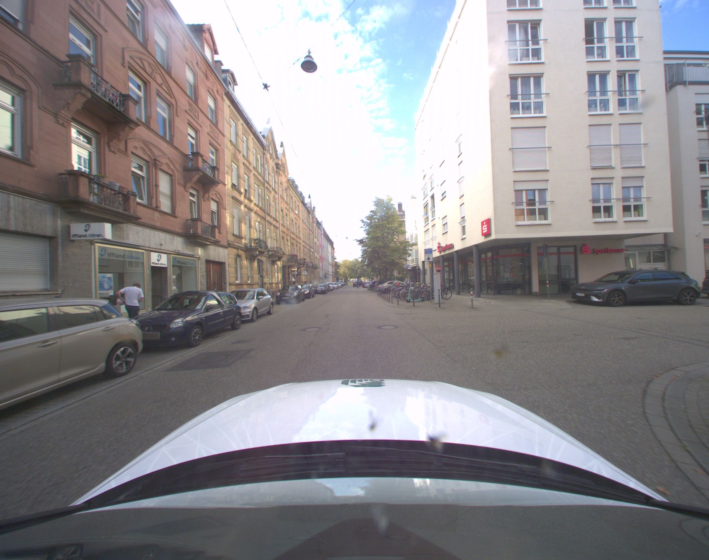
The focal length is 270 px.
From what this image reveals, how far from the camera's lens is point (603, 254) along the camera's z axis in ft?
52.5

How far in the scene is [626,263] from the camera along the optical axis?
58.1 ft

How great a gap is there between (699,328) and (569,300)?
7.74 metres

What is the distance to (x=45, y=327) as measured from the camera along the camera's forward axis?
4793 mm

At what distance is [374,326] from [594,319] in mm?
6804

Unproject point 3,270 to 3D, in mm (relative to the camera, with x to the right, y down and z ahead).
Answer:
(-9379, -203, 6996)

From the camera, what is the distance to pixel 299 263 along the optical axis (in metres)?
41.2

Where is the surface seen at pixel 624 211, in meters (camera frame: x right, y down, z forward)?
(13.95, -3.49, 13.94)

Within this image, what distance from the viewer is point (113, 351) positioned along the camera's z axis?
4.70 meters

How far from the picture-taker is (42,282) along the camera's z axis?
25.8 feet

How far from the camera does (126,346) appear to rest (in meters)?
4.89

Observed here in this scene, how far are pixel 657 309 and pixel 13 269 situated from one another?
2114 centimetres

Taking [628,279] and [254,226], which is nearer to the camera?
[628,279]

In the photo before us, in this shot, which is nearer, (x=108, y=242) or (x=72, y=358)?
(x=72, y=358)

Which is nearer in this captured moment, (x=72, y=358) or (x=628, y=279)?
(x=72, y=358)

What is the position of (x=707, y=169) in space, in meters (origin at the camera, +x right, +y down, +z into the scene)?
(3.27, -1.01, 2.49)

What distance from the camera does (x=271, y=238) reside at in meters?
29.2

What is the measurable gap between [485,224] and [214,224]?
55.6 ft

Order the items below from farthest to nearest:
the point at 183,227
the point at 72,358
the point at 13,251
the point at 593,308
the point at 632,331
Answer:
the point at 183,227 > the point at 593,308 > the point at 13,251 > the point at 632,331 > the point at 72,358

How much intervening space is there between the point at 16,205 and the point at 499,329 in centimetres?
1346

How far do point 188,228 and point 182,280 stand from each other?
116 inches

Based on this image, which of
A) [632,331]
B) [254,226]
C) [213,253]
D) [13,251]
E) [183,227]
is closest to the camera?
[632,331]

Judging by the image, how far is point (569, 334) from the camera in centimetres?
648
